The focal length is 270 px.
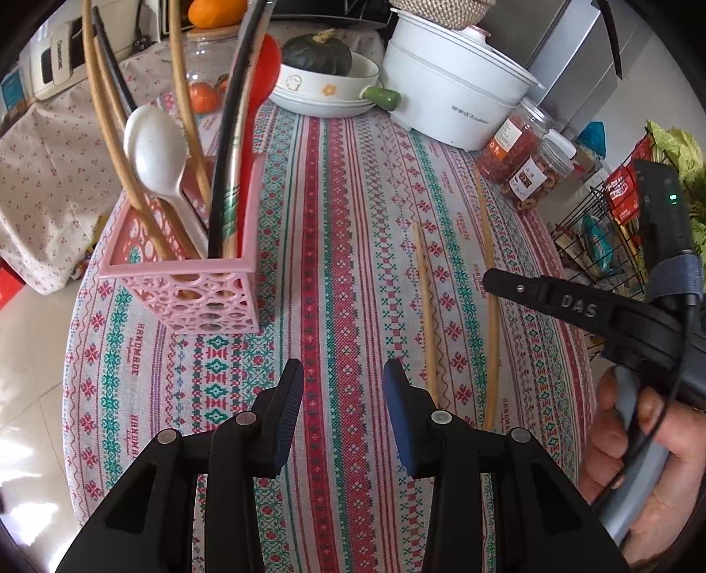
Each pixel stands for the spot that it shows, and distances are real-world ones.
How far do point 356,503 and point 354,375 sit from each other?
99 mm

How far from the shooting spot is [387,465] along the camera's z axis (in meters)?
0.17

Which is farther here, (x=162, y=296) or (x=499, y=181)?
(x=499, y=181)

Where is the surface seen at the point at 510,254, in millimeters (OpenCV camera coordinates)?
(200, -42, 300)

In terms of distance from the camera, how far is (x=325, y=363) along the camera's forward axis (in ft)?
0.62

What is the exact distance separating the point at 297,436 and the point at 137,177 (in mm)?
184

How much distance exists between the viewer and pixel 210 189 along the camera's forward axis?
0.13 metres

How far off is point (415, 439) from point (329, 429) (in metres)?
0.12

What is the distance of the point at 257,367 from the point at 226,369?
0.02 m

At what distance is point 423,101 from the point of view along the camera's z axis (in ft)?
1.00

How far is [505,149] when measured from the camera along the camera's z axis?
31.2cm

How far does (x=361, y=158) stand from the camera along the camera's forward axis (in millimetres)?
298

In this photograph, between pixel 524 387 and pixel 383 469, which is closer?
pixel 383 469

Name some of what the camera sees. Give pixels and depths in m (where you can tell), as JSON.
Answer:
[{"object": "white pot", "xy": [455, 101], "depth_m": 0.283}, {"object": "dark squash", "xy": [317, 56]}, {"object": "white spoon", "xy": [154, 150], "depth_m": 0.093}, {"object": "pink utensil basket", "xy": [194, 287], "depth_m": 0.116}]

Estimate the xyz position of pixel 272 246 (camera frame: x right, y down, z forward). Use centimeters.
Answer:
(-6.7, -3.4, 21.9)

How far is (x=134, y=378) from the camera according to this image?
143 millimetres

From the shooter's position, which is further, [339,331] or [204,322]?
[339,331]

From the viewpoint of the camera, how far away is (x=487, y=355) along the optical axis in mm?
227
